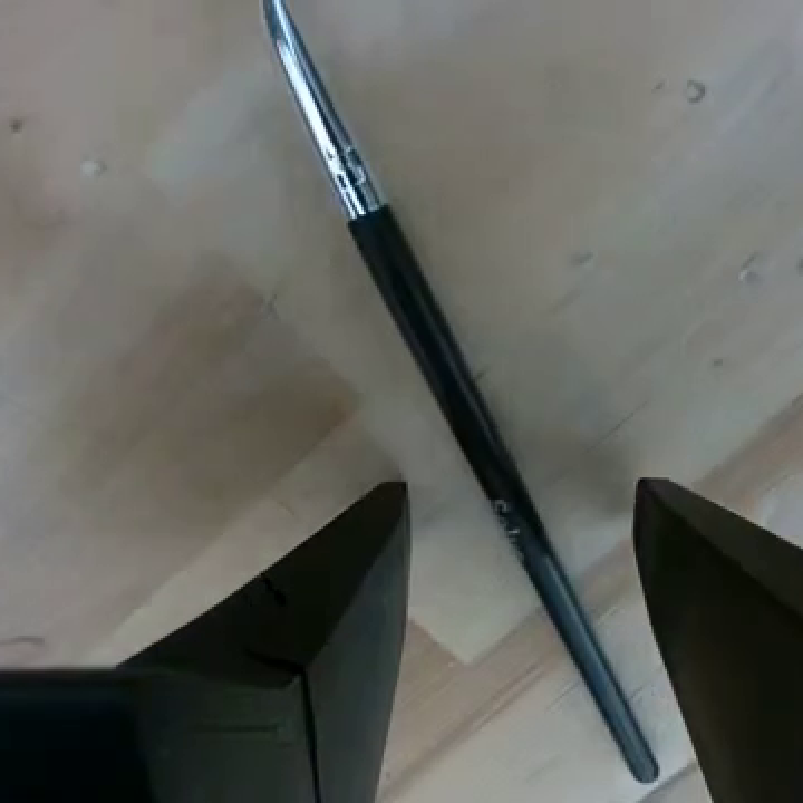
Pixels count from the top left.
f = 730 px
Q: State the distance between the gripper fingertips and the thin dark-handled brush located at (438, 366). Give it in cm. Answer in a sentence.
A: The distance from the fingertips to the thin dark-handled brush located at (438, 366) is 2.8cm.
